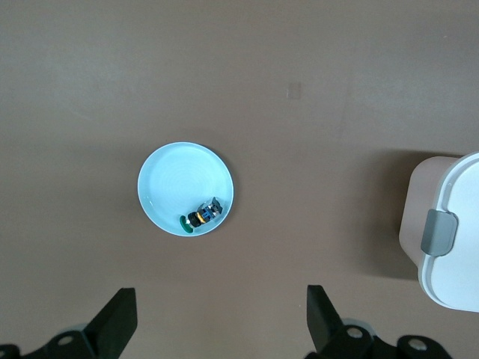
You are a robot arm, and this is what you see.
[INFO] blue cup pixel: No blue cup in view.
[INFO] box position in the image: (456,243)
